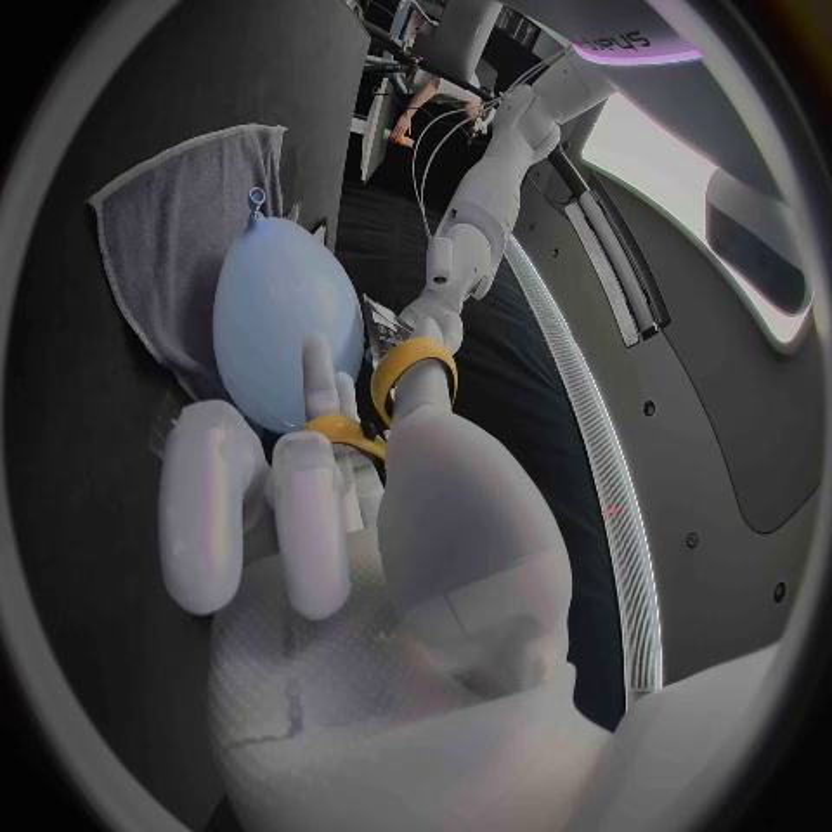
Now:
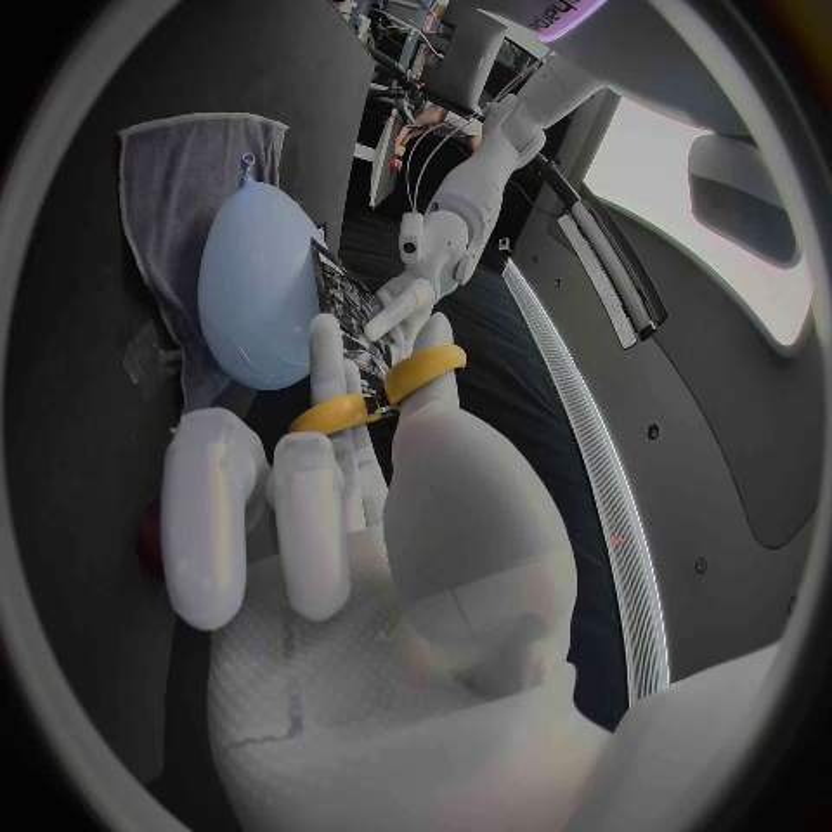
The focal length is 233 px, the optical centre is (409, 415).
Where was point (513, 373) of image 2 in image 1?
[512, 347]
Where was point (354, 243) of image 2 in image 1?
[347, 218]
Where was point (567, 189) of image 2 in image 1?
[575, 176]
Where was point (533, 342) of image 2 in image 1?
[530, 313]
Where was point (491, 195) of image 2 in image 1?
[511, 207]
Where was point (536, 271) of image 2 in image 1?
[533, 239]
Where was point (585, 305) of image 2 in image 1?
[583, 278]
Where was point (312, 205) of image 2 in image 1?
[311, 199]
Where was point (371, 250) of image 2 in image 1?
[365, 225]
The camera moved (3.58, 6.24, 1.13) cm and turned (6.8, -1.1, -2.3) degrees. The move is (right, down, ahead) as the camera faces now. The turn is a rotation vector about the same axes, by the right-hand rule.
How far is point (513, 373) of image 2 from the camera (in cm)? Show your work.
Match in image 1: (512, 347)
Lens distortion: too large to triangulate
Estimated depth ≈ 150.5 cm
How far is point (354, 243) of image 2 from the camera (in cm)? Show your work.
Match in image 1: (347, 218)
Lens distortion: too large to triangulate
Estimated depth ≈ 166.6 cm
